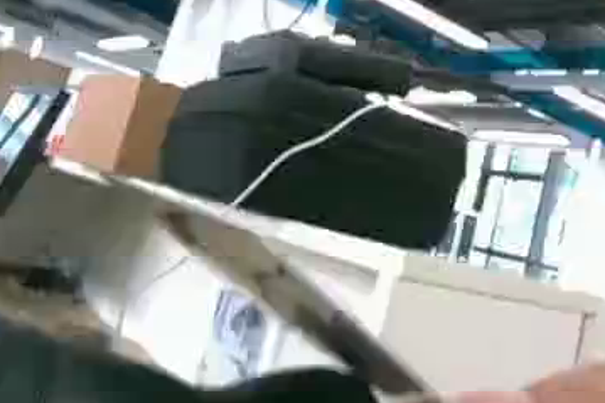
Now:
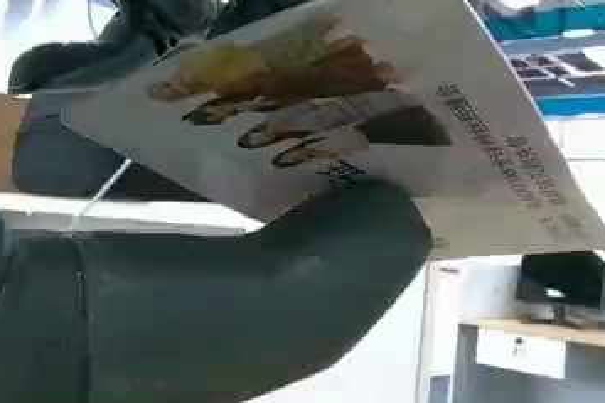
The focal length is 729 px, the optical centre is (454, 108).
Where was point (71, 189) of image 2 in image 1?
[210, 191]
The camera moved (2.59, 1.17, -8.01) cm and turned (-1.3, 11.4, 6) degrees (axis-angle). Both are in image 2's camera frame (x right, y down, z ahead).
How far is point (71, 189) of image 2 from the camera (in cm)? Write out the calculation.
Match in image 1: (210, 191)
Lens distortion: small
Without the rotation = (210, 191) rotated by (1.3, -11.4, -6) degrees = (47, 216)
Parallax in y = 216 - 189 = 27 px
Pixels from centre = 216 - 108 = 108 px
Depth = (focal length * move down - pixels from centre * move ahead) / parallax = (729 * 1.17 - 108 * (-8.01)) / 27 = (852.93 - (-865.08)) / 27 = 1718.01 / 27 = 63.6 cm
